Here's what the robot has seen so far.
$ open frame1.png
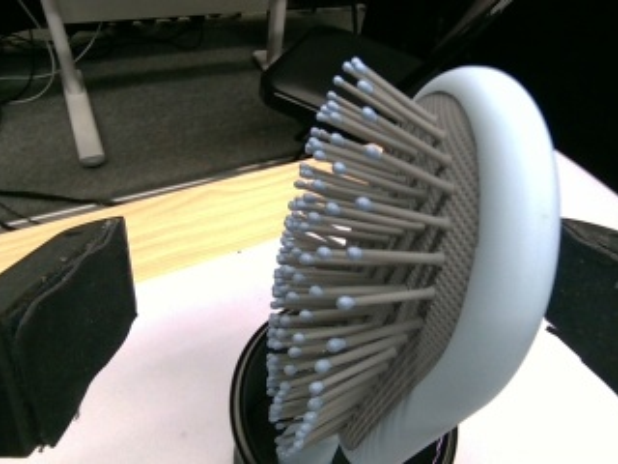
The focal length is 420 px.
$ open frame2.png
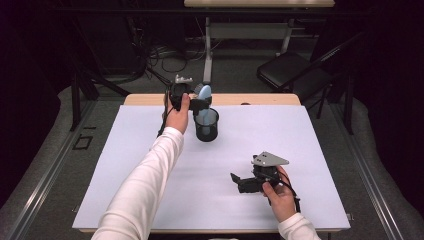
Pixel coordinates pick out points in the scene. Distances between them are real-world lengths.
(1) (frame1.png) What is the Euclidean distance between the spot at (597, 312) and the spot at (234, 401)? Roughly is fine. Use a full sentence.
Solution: The estimated distance from the spot at (234, 401) to the spot at (597, 312) is 12 cm.
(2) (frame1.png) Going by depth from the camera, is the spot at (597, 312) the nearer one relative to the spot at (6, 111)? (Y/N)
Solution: Y
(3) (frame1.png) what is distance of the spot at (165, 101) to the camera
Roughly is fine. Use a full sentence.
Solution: The range from the camera to the spot at (165, 101) is 150 cm.
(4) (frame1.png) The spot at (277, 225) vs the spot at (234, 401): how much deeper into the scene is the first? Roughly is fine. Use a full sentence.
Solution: Relative to the spot at (234, 401), the spot at (277, 225) is further back by 21 cm.
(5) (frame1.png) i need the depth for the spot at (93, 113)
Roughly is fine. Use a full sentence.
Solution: Looking through the camera, the spot at (93, 113) is about 140 cm away.
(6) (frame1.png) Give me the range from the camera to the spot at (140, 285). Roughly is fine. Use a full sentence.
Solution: Along the camera's viewing axis, the spot at (140, 285) is 29 cm out.
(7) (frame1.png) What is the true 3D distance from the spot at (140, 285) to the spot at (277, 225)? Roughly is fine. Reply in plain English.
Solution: Straight-line distance, the spot at (140, 285) to the spot at (277, 225): 12 cm.
